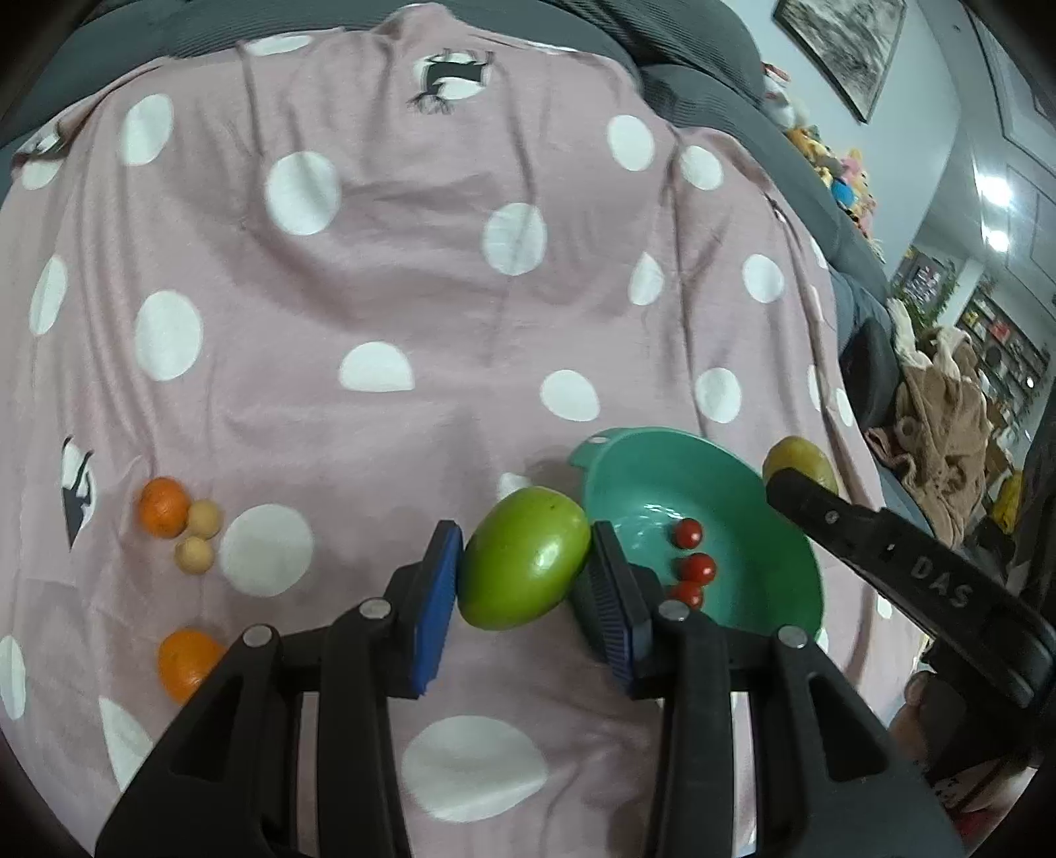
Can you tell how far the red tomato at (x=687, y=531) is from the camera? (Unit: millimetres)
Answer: Depth: 313mm.
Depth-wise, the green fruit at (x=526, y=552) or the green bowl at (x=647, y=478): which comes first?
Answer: The green fruit, it seems.
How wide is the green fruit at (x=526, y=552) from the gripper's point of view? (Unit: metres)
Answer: It's about 0.029m across.
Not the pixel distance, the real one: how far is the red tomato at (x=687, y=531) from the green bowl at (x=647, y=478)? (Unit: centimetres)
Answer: Close to 5.8cm.
